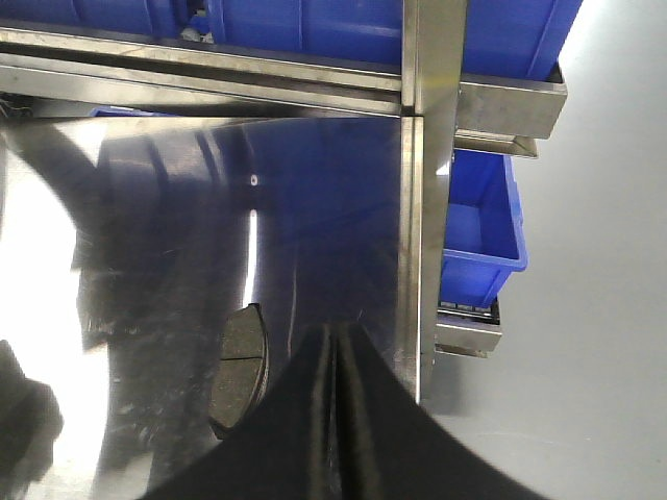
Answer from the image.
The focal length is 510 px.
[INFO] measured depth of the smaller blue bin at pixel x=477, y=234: 52.6 inches
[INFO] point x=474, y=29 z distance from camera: 24.6 inches
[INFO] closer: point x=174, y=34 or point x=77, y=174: point x=77, y=174
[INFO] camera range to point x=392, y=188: 20.8 inches
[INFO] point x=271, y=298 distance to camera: 17.5 inches
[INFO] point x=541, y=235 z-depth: 60.5 inches
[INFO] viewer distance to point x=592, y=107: 76.0 inches
